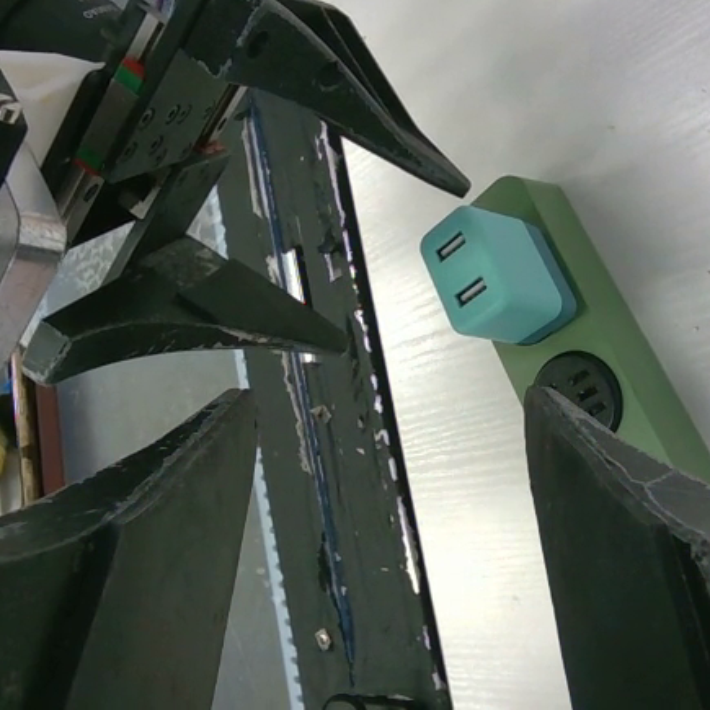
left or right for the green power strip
right
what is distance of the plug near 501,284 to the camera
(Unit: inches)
8.7 in
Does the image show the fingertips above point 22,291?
no
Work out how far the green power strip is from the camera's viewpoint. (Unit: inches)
9.8 in
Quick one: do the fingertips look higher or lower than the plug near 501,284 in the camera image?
lower
